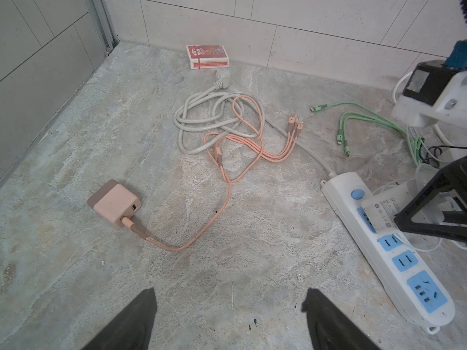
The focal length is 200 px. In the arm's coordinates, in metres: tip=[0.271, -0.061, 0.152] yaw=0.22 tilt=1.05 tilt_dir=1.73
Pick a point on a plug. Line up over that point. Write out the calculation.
Plug: at (114, 202)
Going straight down, the gripper lands at: (214, 313)
Gap right in the image ≈ -0.129 m
Gap up in the image ≈ 0.110 m
Image right, in the arm's axes = (cos(yaw), sin(yaw)) = (cos(0.22), sin(0.22)) = (0.976, 0.218)
Image up, in the arm's axes = (-sin(yaw), cos(yaw)) = (-0.218, 0.976)
Move = gap right · image right + gap up · image up = -0.129 · (0.976, 0.218) + 0.110 · (-0.218, 0.976) = (-0.150, 0.079) m
New position = tip + move = (0.271, -0.061) + (-0.150, 0.079) = (0.121, 0.018) m
Length of the move = √((-0.150)² + 0.079²) = 0.170 m
Lined up to begin with (within 0.02 m)? 0.170 ≥ 0.02, so no
